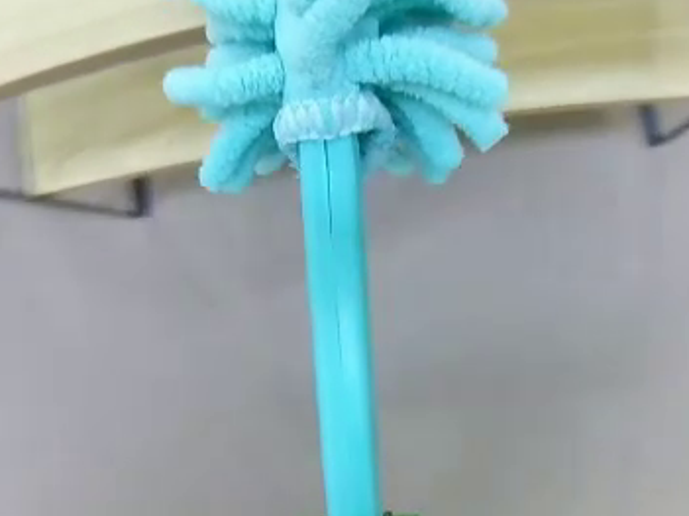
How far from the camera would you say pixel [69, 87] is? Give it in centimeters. 39.3 centimeters, roughly.
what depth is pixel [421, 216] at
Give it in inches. Close to 20.6 inches.
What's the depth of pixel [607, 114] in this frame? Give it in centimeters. Estimated at 50.6 centimeters.
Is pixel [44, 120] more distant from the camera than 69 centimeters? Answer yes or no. no
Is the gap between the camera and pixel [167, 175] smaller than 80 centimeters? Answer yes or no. yes
